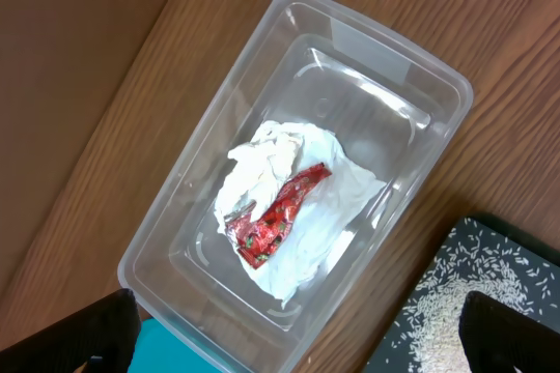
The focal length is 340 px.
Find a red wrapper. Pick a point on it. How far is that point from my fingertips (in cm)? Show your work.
Where the fingertips would meet: at (297, 308), depth ≈ 9.5 cm
Red wrapper: at (279, 207), depth ≈ 35.6 cm
Forward = object depth - fingertip depth = 35.6 - 9.5 = 26.1 cm
Right of the fingertips ≈ -1.9 cm
Down from the fingertips ≈ -1.1 cm
Straight-line distance = √(forward² + right² + down²) = √(26.1² + (-1.9)² + (-1.1)²) = 26.2 cm
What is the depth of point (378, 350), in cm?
36.4
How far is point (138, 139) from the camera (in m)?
0.431
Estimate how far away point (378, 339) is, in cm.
37.2
